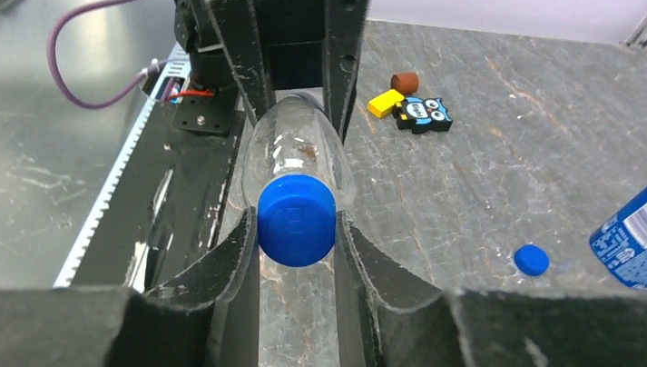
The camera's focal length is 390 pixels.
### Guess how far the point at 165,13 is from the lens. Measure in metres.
Roughly 0.633 metres.

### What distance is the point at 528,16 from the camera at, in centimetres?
It's about 76.7 centimetres away.

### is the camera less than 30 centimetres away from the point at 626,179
nope

